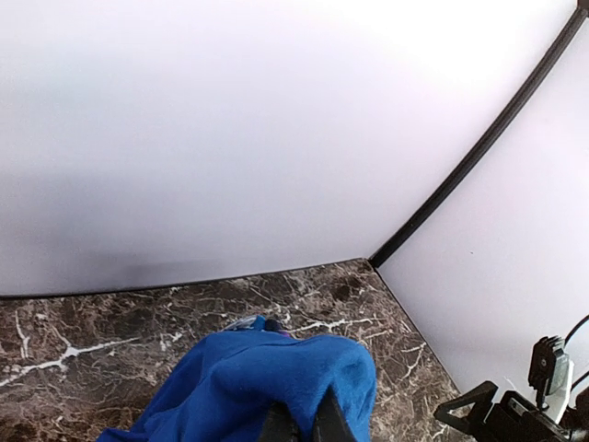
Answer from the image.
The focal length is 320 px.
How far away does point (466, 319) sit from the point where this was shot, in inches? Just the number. 28.1
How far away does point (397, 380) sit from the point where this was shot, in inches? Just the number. 23.1
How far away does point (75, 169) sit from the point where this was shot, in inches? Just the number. 10.4
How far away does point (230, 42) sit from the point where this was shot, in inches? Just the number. 10.1
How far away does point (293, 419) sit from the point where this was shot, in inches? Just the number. 2.6
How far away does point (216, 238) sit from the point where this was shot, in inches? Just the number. 18.6
